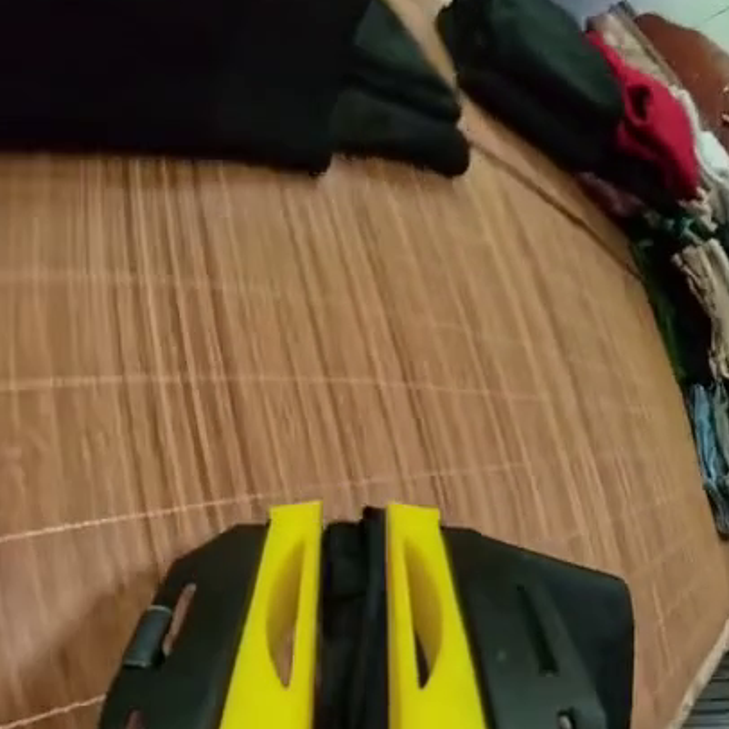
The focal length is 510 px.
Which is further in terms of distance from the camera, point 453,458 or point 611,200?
point 611,200

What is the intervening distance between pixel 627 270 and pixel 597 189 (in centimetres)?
21.6

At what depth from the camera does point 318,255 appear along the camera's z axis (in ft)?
1.36

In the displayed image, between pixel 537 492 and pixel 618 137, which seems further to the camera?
pixel 618 137

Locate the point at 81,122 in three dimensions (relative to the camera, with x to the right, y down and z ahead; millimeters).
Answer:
(-177, -170, 295)

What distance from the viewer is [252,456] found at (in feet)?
0.96

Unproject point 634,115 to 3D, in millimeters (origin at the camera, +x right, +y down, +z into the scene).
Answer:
(569, -573, 991)

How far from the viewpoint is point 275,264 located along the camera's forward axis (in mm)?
377

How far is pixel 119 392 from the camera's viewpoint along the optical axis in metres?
0.26

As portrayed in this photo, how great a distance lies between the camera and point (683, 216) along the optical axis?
123.3cm

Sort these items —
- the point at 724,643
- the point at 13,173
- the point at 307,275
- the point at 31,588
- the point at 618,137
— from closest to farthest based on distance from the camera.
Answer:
the point at 31,588 → the point at 13,173 → the point at 307,275 → the point at 724,643 → the point at 618,137

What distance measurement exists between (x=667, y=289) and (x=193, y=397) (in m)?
1.34

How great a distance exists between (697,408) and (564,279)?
2.130 ft

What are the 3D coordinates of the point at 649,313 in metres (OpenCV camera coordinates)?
(0.707, -0.165, 1.197)

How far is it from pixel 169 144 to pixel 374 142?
23.1 cm

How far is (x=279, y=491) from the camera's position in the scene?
0.29 metres

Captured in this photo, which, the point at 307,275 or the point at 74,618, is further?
the point at 307,275

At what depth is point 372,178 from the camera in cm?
52.5

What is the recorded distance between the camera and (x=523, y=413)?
0.53 metres

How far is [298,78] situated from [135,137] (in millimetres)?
164

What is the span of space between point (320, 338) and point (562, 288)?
0.53 metres

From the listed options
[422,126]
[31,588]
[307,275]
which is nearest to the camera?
[31,588]

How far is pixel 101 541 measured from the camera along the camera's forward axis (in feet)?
0.71
